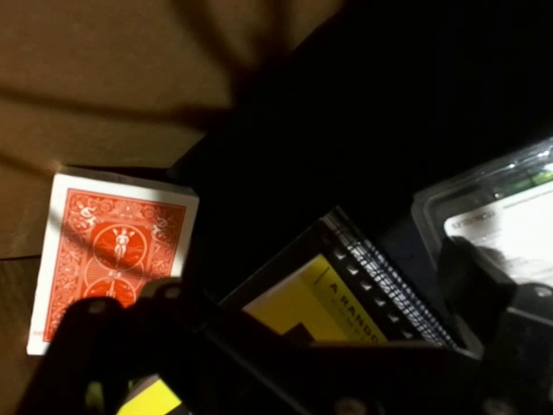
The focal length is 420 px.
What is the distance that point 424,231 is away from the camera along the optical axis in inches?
7.28

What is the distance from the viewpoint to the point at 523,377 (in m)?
0.080

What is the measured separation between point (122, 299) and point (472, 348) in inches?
6.12

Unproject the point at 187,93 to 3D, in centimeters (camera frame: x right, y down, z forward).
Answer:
(-4.3, -5.4, 19.9)

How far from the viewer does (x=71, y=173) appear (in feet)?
0.615

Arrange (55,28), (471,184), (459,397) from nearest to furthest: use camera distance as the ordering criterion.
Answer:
(459,397) < (55,28) < (471,184)

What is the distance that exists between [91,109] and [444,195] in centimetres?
15.2

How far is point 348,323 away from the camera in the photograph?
0.557ft

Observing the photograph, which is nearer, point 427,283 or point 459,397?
point 459,397

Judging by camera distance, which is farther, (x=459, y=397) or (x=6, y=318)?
(x=6, y=318)

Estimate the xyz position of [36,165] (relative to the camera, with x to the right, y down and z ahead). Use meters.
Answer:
(-0.105, -0.018, 0.177)

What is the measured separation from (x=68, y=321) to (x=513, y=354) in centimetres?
9.7

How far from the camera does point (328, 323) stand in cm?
16.6

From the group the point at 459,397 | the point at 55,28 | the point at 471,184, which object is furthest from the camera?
the point at 471,184

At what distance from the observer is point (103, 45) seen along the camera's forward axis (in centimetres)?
14.8

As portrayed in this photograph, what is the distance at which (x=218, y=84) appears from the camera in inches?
8.16

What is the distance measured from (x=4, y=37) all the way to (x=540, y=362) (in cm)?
16.1

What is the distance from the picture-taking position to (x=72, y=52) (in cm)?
14.2

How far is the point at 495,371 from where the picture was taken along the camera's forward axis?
8.0 centimetres

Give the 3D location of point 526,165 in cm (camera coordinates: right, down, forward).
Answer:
(9.8, -1.7, 17.4)

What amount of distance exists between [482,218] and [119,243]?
16.0cm

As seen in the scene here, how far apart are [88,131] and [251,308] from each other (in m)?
0.104
